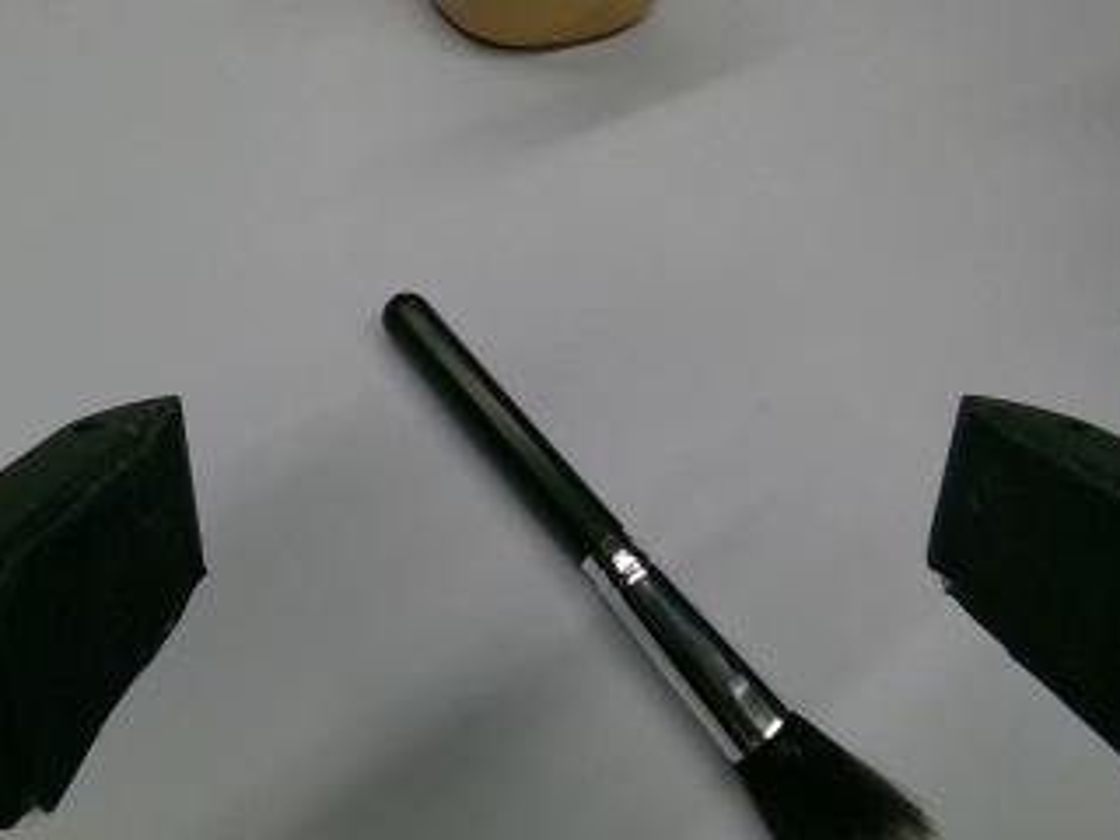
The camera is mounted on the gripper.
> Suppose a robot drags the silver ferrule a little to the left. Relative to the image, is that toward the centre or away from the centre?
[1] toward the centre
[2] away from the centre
[1] toward the centre
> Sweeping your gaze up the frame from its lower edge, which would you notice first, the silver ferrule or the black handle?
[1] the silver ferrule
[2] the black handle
[1] the silver ferrule
